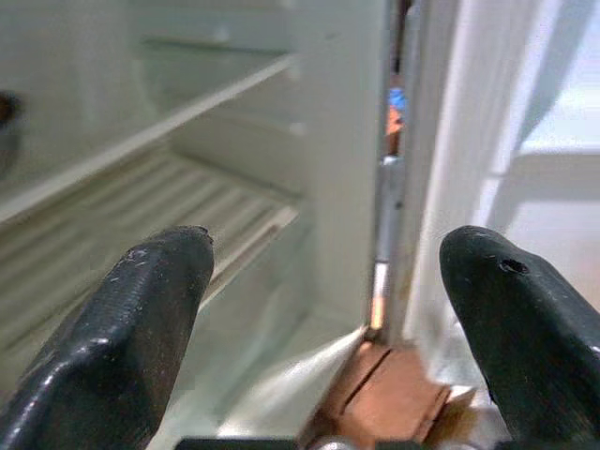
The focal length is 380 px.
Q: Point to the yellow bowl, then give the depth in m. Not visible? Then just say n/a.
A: n/a
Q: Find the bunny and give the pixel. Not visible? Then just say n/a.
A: n/a
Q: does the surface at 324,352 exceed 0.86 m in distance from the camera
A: No
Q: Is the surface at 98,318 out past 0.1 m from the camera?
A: No
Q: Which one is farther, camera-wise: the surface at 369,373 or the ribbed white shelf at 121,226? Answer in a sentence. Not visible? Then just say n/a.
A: Of the surface at 369,373 and the ribbed white shelf at 121,226, the more remote from the camera is the surface at 369,373.
